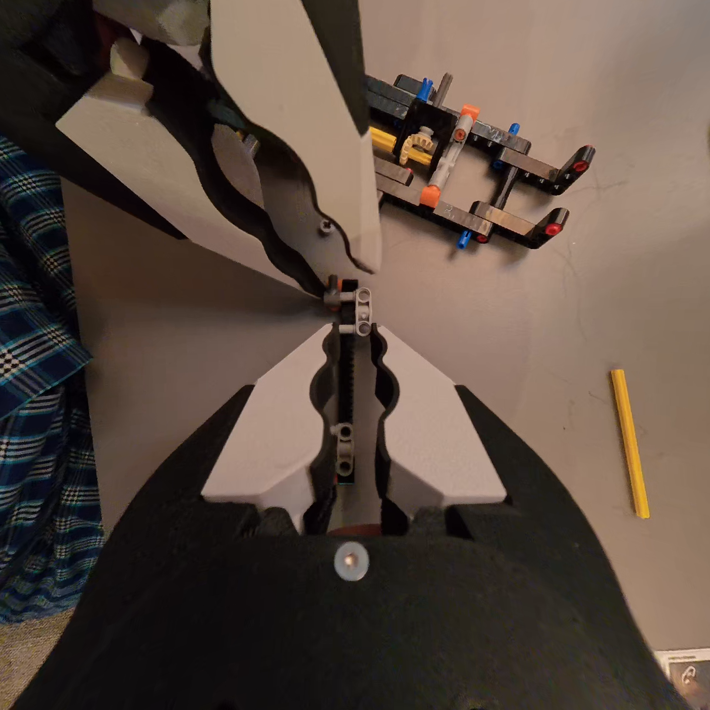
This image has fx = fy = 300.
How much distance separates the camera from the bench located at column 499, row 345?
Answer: About 0.155 m.
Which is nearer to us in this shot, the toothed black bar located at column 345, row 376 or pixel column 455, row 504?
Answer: Pixel column 455, row 504.
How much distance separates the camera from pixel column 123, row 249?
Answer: About 0.164 m.
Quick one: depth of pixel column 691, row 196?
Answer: About 0.155 m.
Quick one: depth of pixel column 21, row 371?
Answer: About 0.115 m.
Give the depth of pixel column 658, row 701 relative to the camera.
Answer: About 0.039 m.
